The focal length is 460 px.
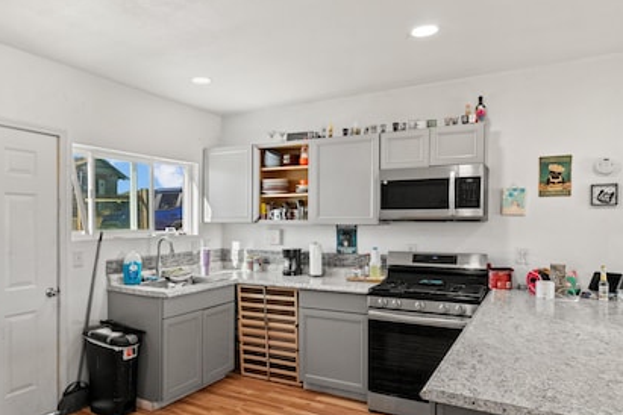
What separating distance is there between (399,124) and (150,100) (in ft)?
7.15

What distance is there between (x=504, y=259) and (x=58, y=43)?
359 cm

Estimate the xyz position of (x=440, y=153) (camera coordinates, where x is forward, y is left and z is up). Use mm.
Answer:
(3790, -972, 405)

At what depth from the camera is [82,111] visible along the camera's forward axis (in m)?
3.37

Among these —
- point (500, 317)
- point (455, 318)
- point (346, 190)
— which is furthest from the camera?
point (346, 190)

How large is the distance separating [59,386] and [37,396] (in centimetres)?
18

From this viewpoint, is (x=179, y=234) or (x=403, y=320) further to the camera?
(x=179, y=234)

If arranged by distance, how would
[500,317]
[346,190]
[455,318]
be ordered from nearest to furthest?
[500,317] → [455,318] → [346,190]

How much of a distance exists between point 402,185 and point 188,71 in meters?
1.91

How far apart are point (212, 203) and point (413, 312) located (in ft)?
7.44

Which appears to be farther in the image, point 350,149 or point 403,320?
point 350,149

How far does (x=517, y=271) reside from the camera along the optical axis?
3.79 metres

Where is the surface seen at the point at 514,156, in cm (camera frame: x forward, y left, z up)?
(386, -154, 38)

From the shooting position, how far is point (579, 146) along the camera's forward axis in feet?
12.1

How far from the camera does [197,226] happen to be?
15.1ft

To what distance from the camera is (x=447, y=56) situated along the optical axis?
3.51 meters

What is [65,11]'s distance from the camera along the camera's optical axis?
2434 mm

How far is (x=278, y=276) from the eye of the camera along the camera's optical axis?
172 inches

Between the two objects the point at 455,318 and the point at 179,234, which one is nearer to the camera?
the point at 455,318

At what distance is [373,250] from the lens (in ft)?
14.0

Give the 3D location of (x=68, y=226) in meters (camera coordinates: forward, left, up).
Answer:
(3.18, 1.79, -0.14)

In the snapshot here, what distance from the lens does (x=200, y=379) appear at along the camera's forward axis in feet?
11.7

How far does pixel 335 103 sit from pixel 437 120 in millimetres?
968
